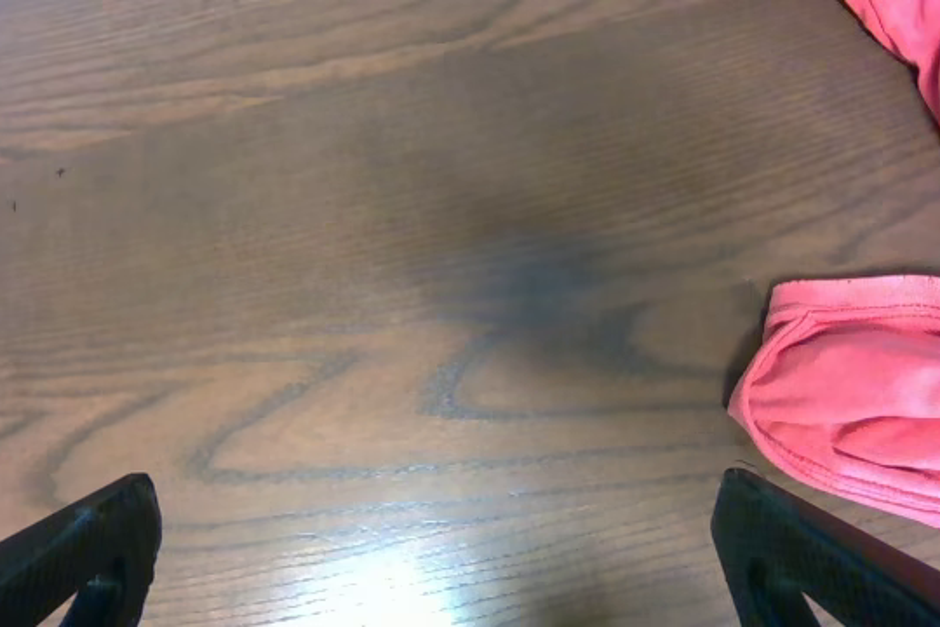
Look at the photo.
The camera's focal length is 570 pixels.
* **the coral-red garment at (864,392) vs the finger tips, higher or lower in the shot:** higher
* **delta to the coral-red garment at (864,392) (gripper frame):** right by 0.193 meters / down by 0.067 meters / forward by 0.143 meters
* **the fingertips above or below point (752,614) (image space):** above
